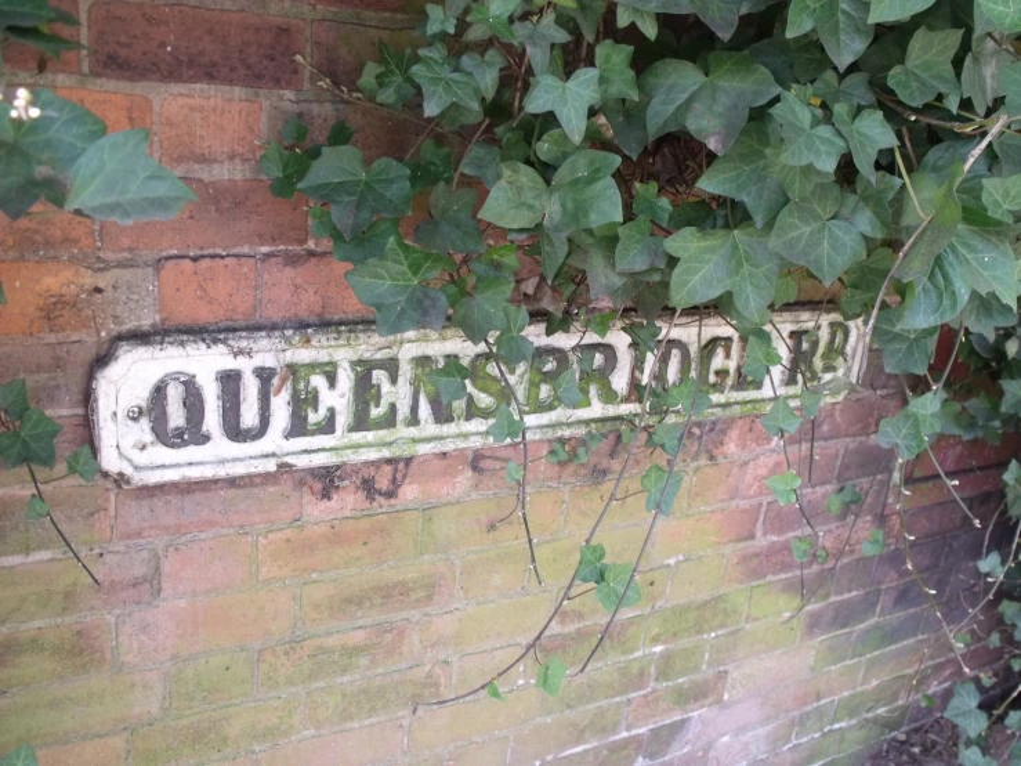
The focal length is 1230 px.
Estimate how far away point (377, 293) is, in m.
1.212
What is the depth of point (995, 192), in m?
1.227
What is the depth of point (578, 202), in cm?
119.3
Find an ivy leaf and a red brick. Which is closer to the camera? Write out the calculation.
Ivy leaf: at (125, 181), depth ≈ 93.1 cm
Red brick: at (216, 221), depth ≈ 125.7 cm
Comparison: 93.1 < 125.7
Closer to the camera: ivy leaf
